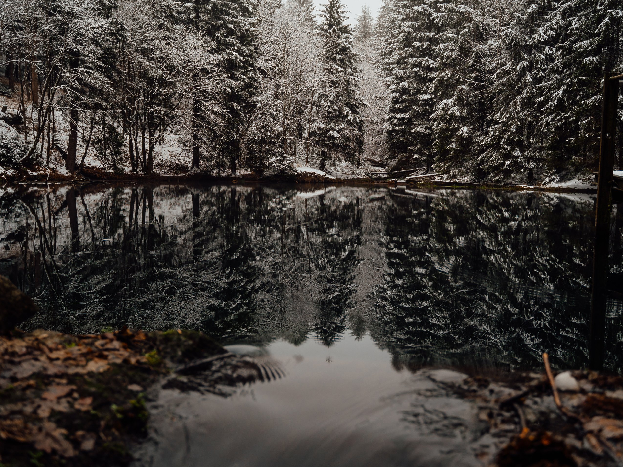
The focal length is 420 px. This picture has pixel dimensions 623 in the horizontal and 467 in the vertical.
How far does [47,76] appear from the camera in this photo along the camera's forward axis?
21.6 meters

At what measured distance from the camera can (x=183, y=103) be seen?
1186 inches

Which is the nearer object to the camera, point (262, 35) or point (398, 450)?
point (398, 450)

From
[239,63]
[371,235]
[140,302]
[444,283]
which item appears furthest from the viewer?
[239,63]

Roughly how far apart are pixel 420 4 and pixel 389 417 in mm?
38242

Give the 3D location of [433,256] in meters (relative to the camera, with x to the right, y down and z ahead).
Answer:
(2.32, 0.45, 7.98)

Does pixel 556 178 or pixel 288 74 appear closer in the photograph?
pixel 556 178

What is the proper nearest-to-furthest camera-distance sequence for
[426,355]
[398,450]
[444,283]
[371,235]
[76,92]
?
1. [398,450]
2. [426,355]
3. [444,283]
4. [371,235]
5. [76,92]

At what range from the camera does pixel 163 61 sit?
1069 inches

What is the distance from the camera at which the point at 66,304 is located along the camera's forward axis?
4828mm

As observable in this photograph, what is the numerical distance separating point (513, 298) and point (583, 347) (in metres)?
1.63

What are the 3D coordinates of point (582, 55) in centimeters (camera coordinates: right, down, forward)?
(1398, -919, 2154)

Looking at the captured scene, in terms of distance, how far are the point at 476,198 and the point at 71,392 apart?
20.4 meters

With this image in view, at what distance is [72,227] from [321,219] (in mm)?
6636

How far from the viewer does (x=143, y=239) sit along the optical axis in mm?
8795

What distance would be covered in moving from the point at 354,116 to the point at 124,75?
16779 millimetres

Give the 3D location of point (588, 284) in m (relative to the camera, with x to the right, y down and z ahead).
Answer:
(4.06, 0.74, 6.11)

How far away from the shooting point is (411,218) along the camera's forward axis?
513 inches

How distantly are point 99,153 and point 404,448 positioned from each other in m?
28.9

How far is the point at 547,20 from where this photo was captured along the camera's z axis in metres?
25.7

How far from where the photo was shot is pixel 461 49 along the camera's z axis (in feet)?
96.0

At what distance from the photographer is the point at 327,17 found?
33367 millimetres
